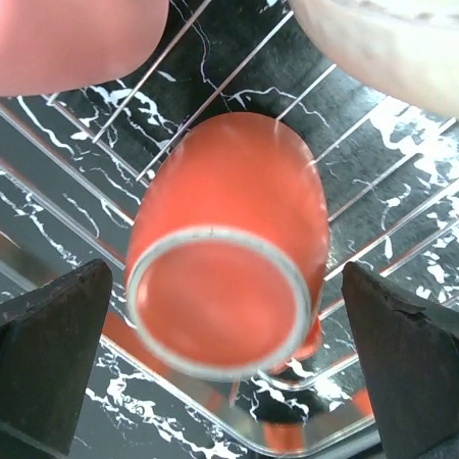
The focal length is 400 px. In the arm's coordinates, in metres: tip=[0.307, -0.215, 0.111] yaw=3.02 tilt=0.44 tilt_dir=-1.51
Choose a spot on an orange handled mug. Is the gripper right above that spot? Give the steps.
Orange handled mug: pixel (227, 249)
Spot straight below the gripper: (227, 269)
Offset right in the image ≈ 0.003 m
Offset up in the image ≈ 0.025 m
Image right, in the arm's axes = (cos(yaw), sin(yaw)) = (cos(3.02), sin(3.02)) = (-0.993, 0.121)
Image up, in the arm's axes = (-sin(yaw), cos(yaw)) = (-0.121, -0.993)
Move = offset right × image right + offset up × image up = 0.003 × (-0.993, 0.121) + 0.025 × (-0.121, -0.993) = (-0.006, -0.024) m
New position = tip + move = (0.307, -0.215) + (-0.006, -0.024) = (0.301, -0.239) m
Distance to move = √((-0.006)² + (-0.024)²) = 0.025 m
Lined up (within 0.02 m)? 0.025 ≥ 0.02, so no
